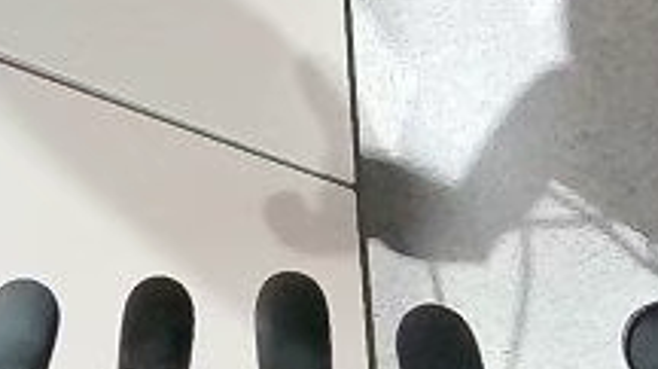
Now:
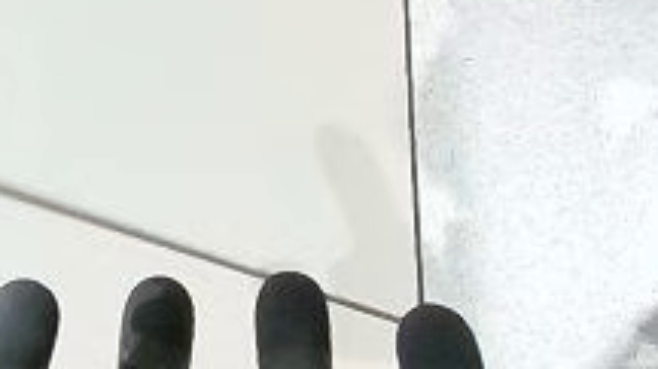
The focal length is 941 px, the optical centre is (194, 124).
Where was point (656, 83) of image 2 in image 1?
out of view
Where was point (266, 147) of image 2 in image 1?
[205, 17]
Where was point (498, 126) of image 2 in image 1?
out of view
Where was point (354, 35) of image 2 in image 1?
out of view
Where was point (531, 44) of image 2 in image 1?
out of view
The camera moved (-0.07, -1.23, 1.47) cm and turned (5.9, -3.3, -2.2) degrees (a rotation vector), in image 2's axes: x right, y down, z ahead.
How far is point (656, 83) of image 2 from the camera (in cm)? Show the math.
Match in image 1: out of view, so can't triangulate
Depth ~ 53.7 cm
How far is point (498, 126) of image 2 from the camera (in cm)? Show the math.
Match in image 1: out of view, so can't triangulate
Depth ~ 55.9 cm
